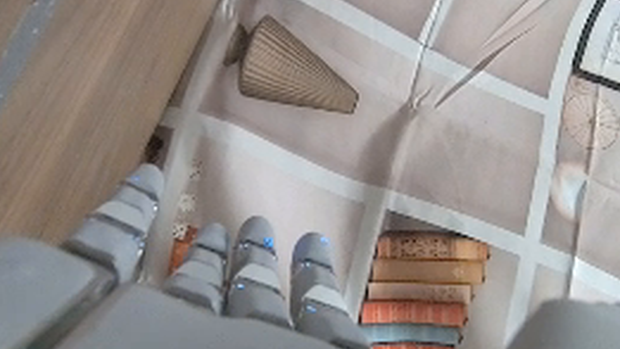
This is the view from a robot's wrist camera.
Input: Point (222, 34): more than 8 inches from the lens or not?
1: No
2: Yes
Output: 2
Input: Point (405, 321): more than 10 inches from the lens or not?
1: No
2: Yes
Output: 2
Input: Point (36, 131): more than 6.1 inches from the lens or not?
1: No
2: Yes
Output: 2
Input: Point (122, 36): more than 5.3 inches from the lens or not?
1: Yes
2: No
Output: 1
